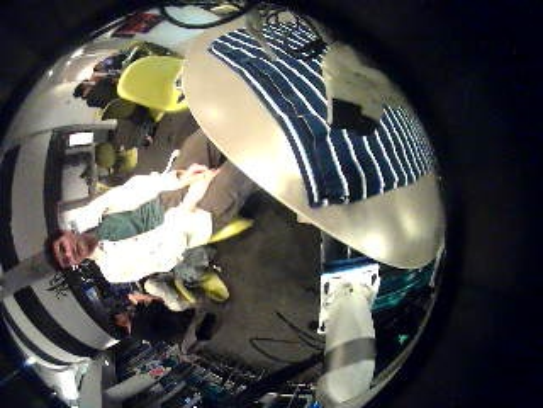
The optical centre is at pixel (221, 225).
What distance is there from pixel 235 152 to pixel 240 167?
0.028 metres

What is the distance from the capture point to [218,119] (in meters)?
0.185

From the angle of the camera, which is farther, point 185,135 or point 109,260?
point 185,135

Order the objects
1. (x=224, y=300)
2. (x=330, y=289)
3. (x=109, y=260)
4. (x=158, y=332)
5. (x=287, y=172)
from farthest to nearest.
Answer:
1. (x=224, y=300)
2. (x=158, y=332)
3. (x=109, y=260)
4. (x=330, y=289)
5. (x=287, y=172)

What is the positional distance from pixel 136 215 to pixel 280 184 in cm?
60.7

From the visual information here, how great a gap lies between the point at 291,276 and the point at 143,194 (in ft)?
3.880

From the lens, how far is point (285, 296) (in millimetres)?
1001

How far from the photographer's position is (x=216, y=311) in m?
1.609

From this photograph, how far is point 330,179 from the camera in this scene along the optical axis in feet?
0.371

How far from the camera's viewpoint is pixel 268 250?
1.013m

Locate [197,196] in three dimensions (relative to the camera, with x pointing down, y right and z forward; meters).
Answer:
(-0.112, -0.088, 0.463)

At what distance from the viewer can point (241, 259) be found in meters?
1.187

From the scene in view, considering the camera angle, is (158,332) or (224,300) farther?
(224,300)

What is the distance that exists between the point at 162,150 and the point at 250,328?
263.5cm

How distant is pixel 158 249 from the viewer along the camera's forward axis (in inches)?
19.82

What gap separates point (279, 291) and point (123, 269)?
3.932 ft

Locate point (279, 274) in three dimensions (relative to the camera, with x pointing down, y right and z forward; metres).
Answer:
(0.418, 0.501, 1.003)

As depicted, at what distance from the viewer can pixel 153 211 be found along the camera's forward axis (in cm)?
54.2

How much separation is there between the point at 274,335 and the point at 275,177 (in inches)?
70.86

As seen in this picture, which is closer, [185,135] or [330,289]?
[330,289]

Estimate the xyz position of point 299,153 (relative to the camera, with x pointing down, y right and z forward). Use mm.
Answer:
(-92, 99, 131)

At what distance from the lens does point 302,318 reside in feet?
3.018

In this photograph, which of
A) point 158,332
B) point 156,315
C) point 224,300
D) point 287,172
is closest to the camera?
point 287,172
